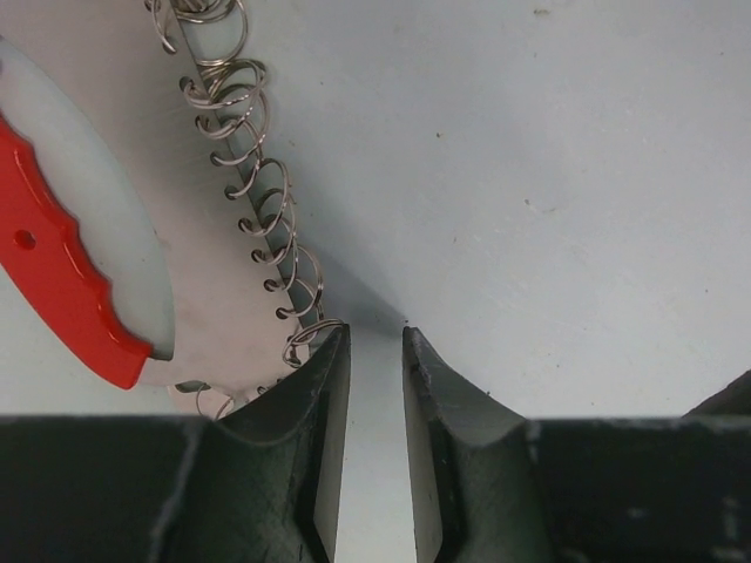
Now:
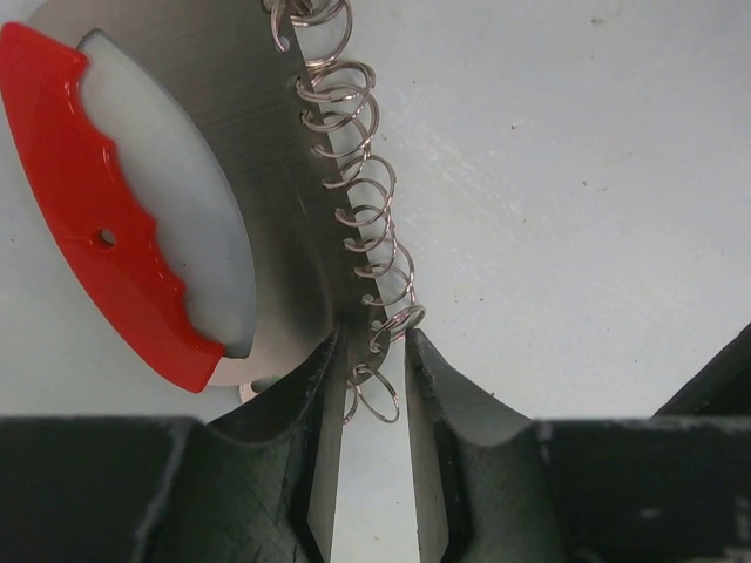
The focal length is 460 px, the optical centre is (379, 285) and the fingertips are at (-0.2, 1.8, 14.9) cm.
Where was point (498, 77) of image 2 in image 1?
[419, 78]
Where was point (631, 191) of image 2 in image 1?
[586, 213]
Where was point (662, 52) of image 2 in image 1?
[625, 51]
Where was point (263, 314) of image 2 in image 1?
[179, 318]
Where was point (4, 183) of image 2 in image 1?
out of view
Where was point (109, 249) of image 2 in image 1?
[32, 247]
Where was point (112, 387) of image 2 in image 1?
[50, 378]
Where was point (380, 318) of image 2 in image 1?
[296, 329]
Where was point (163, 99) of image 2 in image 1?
[66, 103]
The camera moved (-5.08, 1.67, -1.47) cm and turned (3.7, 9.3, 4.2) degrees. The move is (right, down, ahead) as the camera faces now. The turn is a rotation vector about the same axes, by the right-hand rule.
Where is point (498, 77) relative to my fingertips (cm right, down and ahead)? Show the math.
Match in image 1: (419, 78)
Lens distortion: small
Corrected for the turn = (419, 78) rotated by (-3.7, -9.3, -4.2) degrees = (330, 113)
Disparity in x = 330 - 498 = -168 px
Pixels from centre = 330 - 379 = -49 px
Depth = (focal length * move right - pixels from centre * move ahead) / disparity = (460 * (-5.08) - (-49) * (-1.47)) / (-168) = (-2336.8 - 72.03) / (-168) = -2408.83 / (-168) = 14.3 cm
Right of the camera = (x - centre x) * depth / focal length = (498 - 379) * 14.3 / 460 = 3.7 cm
Down from the camera = (y - centre y) * depth / focal length = (77 - 285) * 14.3 / 460 = -6.5 cm
From the fingertips = (right, down, depth) - fingertips = (3.7, -6.5, 14.3) - (-0.2, 1.8, 14.9) = (3.9, -8.3, -0.6) cm
Between the fingers? no
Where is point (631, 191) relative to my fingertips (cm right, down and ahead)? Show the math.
Match in image 1: (586, 213)
Lens distortion: small
Corrected for the turn = (586, 213) rotated by (-3.7, -9.3, -4.2) degrees = (496, 235)
Disparity in x = 496 - 631 = -135 px
Pixels from centre = 496 - 379 = 117 px
Depth = (focal length * move right - pixels from centre * move ahead) / disparity = (460 * (-5.08) - 117 * (-1.47)) / (-135) = (-2336.8 - (-171.99)) / (-135) = -2164.81 / (-135) = 16.0 cm
Right of the camera = (x - centre x) * depth / focal length = (631 - 379) * 16.0 / 460 = 8.8 cm
Down from the camera = (y - centre y) * depth / focal length = (191 - 285) * 16.0 / 460 = -3.3 cm
From the fingertips = (right, down, depth) - fingertips = (8.8, -3.3, 16.0) - (-0.2, 1.8, 14.9) = (9.0, -5.1, 1.1) cm
Between the fingers? no
